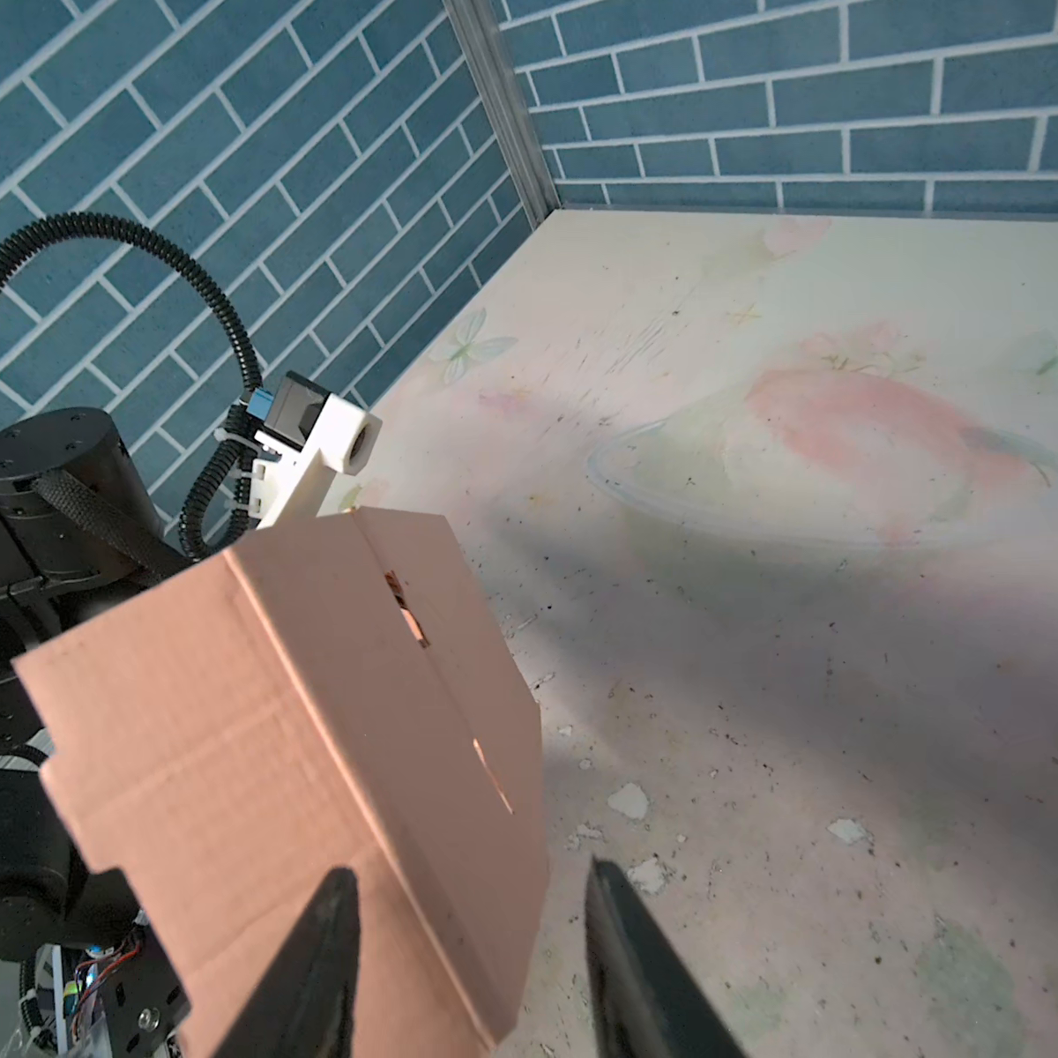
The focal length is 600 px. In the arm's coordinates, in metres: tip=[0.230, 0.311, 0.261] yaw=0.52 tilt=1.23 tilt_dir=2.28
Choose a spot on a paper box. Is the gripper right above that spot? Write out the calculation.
Paper box: at (291, 714)
Going straight down, the gripper lands at: (717, 1033)
Error right in the image ≈ -0.019 m
Error up in the image ≈ 0.023 m
Image right, in the arm's axes = (cos(yaw), sin(yaw)) = (cos(0.52), sin(0.52)) = (0.868, 0.497)
Image up, in the arm's axes = (-sin(yaw), cos(yaw)) = (-0.497, 0.868)
Move = error right · image right + error up · image up = -0.019 · (0.868, 0.497) + 0.023 · (-0.497, 0.868) = (-0.028, 0.011) m
New position = tip + move = (0.230, 0.311) + (-0.028, 0.011) = (0.202, 0.322) m
Distance to move = √((-0.028)² + 0.011²) = 0.030 m
Lined up (within 0.02 m)? 0.030 ≥ 0.02, so no
